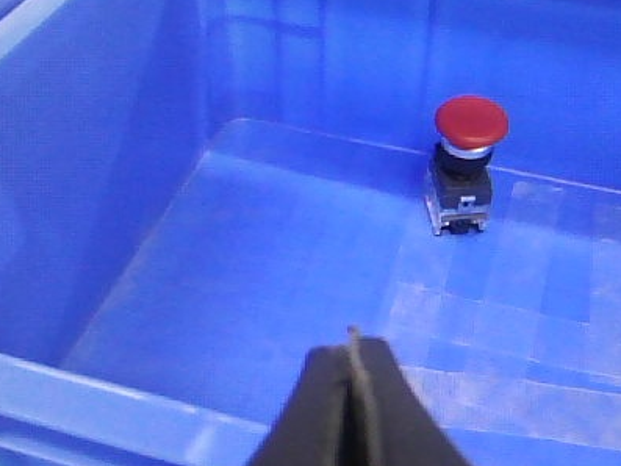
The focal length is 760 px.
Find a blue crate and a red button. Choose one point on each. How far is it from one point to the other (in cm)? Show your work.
Blue crate: at (149, 196), depth ≈ 41.0 cm
Red button: at (473, 122), depth ≈ 37.9 cm
Offset across the image ≈ 17.2 cm
Depth offset = 41.0 - 37.9 = 3.1 cm
Distance = √(offset across the image² + depth offset²) = √(17.2² + 3.1²) = 17.5 cm
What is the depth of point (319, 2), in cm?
41.8
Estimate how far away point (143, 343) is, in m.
0.365
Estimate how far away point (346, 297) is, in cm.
38.8
